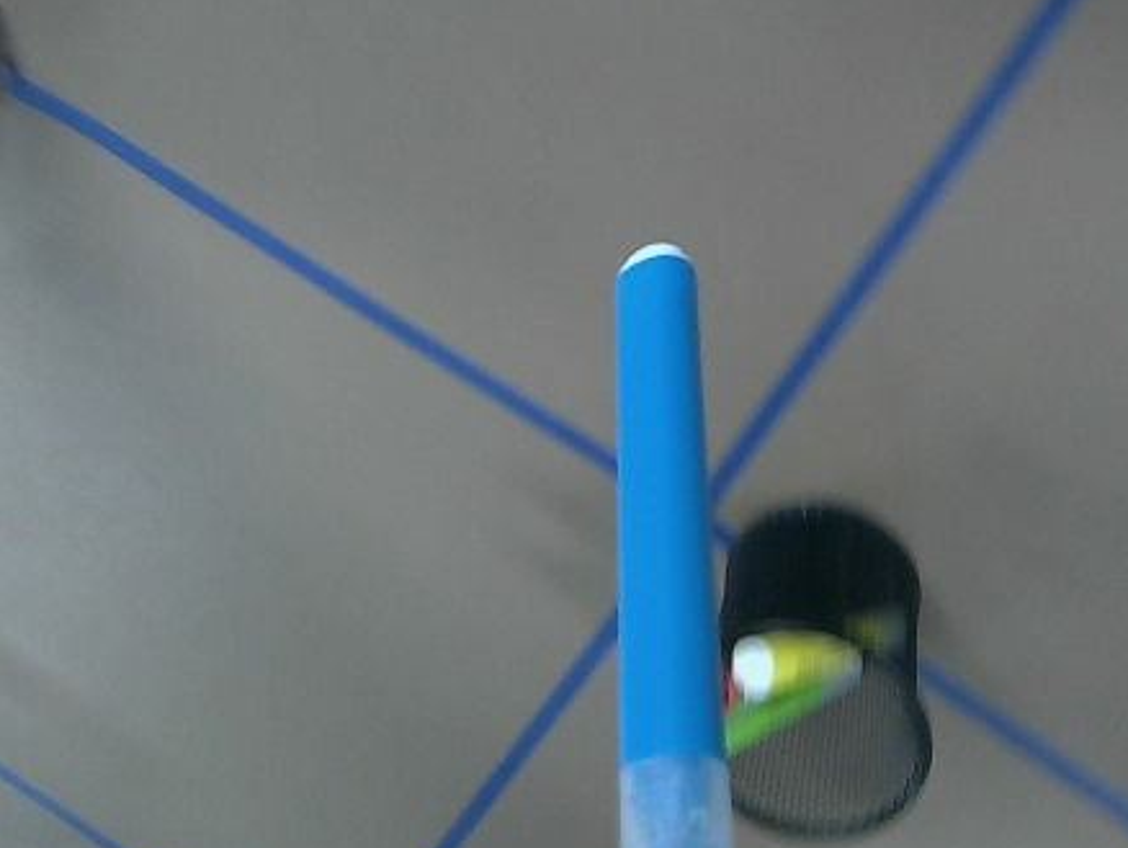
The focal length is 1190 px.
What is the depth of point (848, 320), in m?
0.469
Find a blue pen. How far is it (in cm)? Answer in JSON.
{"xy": [673, 774], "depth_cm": 14.9}
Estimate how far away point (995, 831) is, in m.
0.530
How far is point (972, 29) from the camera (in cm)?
42.1
